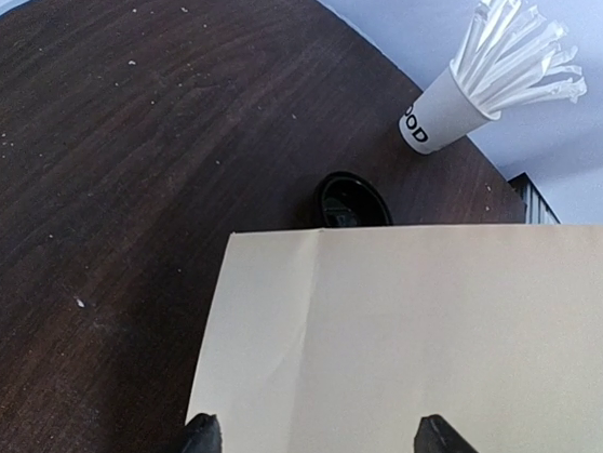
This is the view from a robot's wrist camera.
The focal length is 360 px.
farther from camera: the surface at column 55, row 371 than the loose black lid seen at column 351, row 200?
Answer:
no
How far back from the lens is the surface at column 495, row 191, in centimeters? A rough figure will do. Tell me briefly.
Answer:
Looking through the camera, the surface at column 495, row 191 is about 52 centimeters away.
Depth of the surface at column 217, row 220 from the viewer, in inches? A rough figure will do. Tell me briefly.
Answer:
Measured from the camera, the surface at column 217, row 220 is 11 inches away.
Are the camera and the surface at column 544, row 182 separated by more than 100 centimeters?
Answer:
no
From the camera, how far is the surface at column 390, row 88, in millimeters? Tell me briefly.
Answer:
From the lens, the surface at column 390, row 88 is about 479 millimeters away.
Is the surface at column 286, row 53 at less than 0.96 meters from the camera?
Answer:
yes
